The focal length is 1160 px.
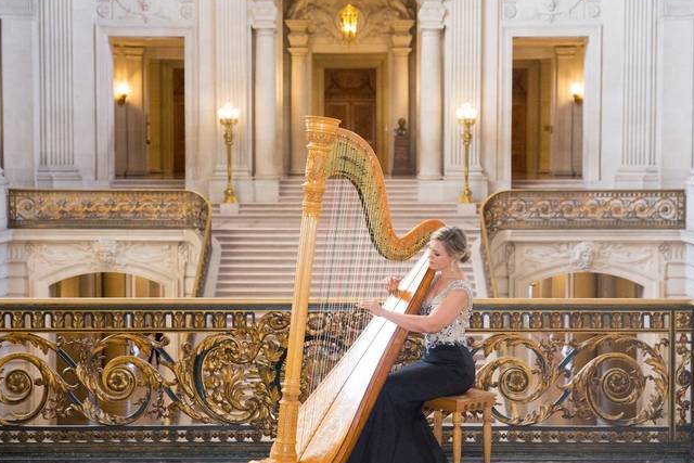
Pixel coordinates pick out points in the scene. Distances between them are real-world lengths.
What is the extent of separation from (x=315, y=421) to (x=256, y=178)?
48.7ft

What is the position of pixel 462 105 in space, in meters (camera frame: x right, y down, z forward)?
(2.02, -2.19, 20.16)

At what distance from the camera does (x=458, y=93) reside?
67.4ft

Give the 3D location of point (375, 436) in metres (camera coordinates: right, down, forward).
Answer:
(0.14, 1.02, 5.74)

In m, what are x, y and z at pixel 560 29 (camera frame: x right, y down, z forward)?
(3.77, -3.57, 20.39)

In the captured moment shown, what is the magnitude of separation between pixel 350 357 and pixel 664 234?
11.0 m

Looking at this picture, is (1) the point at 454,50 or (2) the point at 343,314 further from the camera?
(1) the point at 454,50

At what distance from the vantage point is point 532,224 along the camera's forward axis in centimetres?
1633

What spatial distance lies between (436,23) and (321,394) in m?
15.3

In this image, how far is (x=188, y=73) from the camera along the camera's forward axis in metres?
20.6

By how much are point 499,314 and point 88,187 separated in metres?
15.0

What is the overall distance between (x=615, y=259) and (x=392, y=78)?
29.6ft

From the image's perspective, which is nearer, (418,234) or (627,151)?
(418,234)

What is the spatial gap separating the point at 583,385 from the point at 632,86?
14.6 metres

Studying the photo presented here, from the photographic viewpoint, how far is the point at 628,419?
6775 millimetres

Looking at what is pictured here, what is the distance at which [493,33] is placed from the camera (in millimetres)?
20459

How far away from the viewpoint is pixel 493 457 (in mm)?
6583

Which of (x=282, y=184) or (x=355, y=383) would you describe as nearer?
(x=355, y=383)

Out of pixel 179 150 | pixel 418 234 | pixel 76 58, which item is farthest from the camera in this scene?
pixel 179 150

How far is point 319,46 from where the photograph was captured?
24268mm

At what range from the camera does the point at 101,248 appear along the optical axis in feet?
54.9

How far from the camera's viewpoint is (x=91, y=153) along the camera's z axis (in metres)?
20.5

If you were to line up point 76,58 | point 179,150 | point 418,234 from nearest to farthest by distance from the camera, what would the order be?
point 418,234
point 76,58
point 179,150
